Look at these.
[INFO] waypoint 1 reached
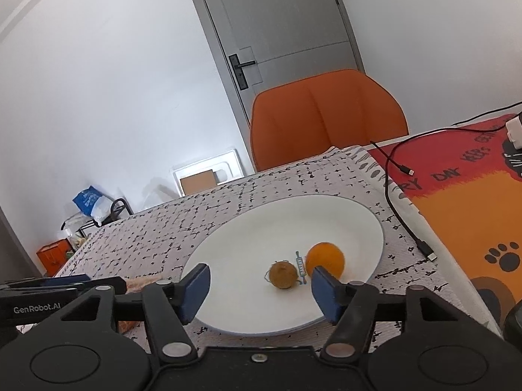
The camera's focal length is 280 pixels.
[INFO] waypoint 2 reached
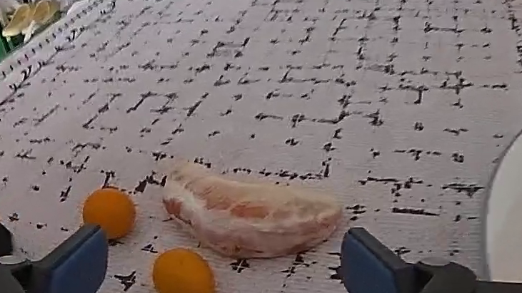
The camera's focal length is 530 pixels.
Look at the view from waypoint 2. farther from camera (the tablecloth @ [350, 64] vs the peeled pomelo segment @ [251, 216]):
The tablecloth.
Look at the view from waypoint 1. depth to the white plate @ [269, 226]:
33.9 cm.
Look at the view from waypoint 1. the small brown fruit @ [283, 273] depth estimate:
24.9 cm.
